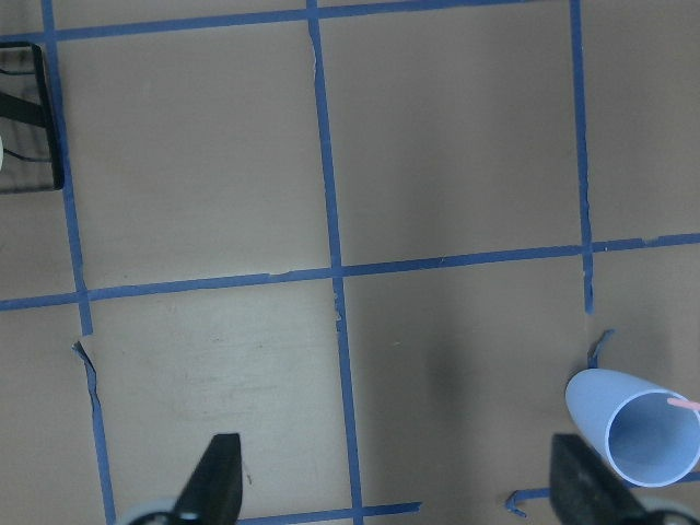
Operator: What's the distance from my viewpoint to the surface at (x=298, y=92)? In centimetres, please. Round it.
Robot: 47
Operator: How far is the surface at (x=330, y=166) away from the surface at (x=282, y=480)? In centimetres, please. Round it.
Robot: 31
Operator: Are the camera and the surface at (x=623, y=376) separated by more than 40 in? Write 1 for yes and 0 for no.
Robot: 0
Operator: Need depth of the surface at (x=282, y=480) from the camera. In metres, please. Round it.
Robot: 0.50
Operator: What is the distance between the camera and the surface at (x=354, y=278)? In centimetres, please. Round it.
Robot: 48
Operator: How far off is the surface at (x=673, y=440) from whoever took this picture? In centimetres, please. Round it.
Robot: 42
